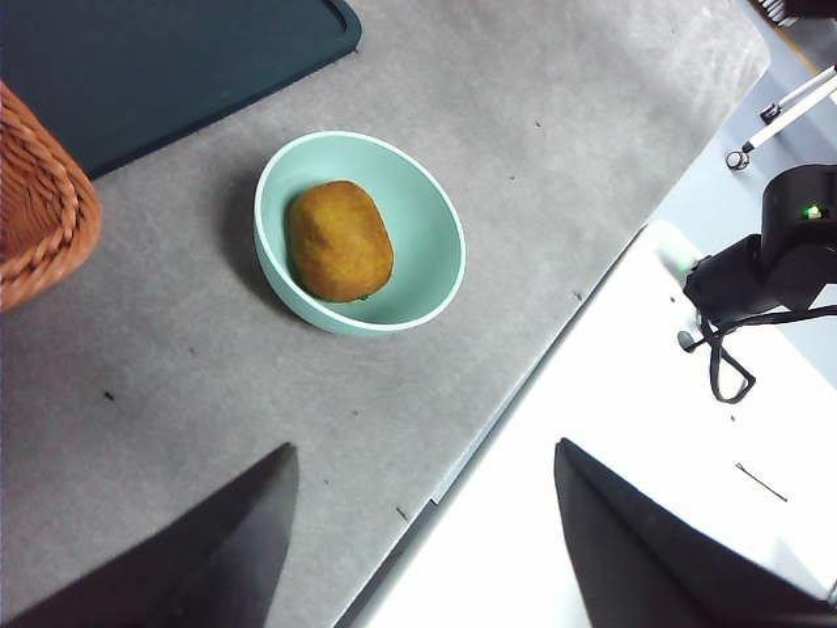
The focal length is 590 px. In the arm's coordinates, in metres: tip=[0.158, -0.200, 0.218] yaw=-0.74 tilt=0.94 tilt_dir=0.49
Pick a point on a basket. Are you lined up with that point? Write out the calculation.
Basket: at (50, 212)
Where the gripper would land if it went straight down: (261, 565)
Gap right in the picture ≈ -0.113 m
Gap up in the picture ≈ 0.123 m
Picture right, in the arm's axes = (cos(yaw), sin(yaw)) = (cos(-0.74), sin(-0.74)) = (0.738, -0.674)
Picture up, in the arm's axes = (-sin(yaw), cos(yaw)) = (0.674, 0.738)
Move = gap right × picture right + gap up × picture up = -0.113 × (0.738, -0.674) + 0.123 × (0.674, 0.738) = (0.000, 0.167) m
Target = tip + move = (0.158, -0.200) + (0.000, 0.167) = (0.158, -0.033) m
Distance to move = √(0.000² + 0.167²) = 0.167 m
Lined up (within 0.02 m)? 0.167 ≥ 0.02, so no
